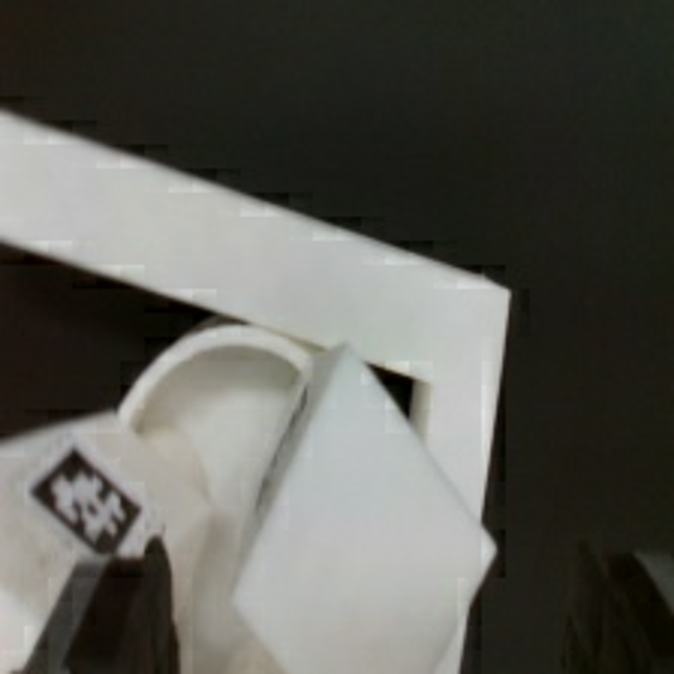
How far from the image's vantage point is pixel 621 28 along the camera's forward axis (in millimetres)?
166

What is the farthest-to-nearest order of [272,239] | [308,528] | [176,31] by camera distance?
[176,31], [272,239], [308,528]

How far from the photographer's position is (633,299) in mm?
174

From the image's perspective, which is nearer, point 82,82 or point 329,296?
point 329,296

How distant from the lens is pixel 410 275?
14.3 centimetres

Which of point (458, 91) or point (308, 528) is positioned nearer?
point (308, 528)

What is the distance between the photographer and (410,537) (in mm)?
86

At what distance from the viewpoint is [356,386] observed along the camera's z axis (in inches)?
3.30

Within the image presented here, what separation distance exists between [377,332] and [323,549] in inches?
2.53

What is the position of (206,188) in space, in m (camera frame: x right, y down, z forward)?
(-0.040, -0.024, 0.139)

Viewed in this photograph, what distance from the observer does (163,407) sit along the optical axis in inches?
6.30

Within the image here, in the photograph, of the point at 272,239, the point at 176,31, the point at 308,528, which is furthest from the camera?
the point at 176,31

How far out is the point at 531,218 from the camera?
0.560 feet

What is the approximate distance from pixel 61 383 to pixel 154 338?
0.117 feet

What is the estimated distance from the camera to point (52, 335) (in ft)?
0.567

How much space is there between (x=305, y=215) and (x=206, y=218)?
40mm

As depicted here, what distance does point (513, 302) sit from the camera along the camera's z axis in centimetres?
17.3

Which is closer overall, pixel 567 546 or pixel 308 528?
pixel 308 528

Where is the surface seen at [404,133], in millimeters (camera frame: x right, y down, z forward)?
(22, -39, 168)

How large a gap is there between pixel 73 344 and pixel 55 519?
76mm

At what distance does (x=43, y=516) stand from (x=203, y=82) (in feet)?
0.311

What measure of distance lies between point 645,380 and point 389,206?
102 millimetres

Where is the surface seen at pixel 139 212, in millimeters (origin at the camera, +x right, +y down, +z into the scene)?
(-59, -20, 140)
